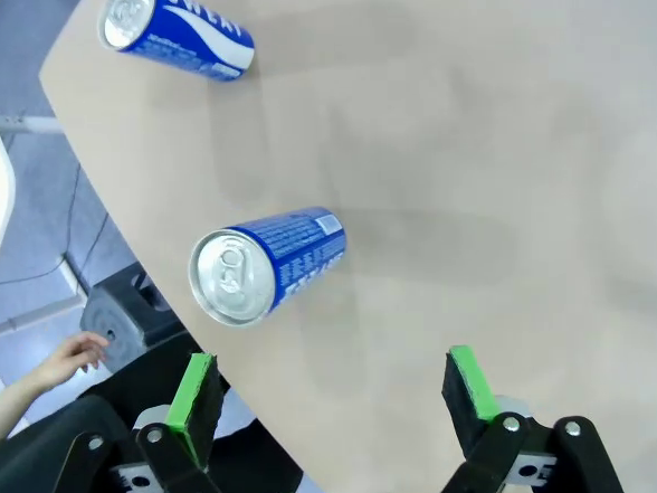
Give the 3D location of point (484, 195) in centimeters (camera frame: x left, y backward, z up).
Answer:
(-11.3, -27.8, 3.7)

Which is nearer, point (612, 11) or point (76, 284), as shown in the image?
point (612, 11)

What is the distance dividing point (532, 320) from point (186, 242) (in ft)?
1.009

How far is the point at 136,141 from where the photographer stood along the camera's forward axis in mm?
366

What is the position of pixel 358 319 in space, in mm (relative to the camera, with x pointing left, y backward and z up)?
(-24, -324, -59)

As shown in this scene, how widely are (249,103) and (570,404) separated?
0.370m

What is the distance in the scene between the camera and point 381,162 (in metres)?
0.297

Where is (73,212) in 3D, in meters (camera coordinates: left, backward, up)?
(1.159, -1.585, 0.153)

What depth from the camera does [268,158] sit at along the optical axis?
12.80 inches

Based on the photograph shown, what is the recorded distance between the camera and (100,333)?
3.546 feet

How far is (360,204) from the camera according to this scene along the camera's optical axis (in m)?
0.308

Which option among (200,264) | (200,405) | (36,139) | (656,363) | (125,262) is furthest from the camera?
(36,139)

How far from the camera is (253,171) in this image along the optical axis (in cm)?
33.1

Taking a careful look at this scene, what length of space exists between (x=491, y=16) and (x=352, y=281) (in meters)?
0.234

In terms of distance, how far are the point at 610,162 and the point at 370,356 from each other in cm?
24.5

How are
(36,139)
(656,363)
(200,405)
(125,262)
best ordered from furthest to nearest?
(36,139) → (125,262) → (656,363) → (200,405)

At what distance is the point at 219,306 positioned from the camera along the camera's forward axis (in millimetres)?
211

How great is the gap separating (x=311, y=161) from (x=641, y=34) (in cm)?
29.2

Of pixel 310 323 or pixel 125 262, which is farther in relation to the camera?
pixel 125 262

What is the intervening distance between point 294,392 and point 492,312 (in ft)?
0.620

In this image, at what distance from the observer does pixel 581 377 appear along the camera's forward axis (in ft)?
0.894

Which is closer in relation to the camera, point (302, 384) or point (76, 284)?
point (302, 384)

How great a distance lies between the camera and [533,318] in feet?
0.918
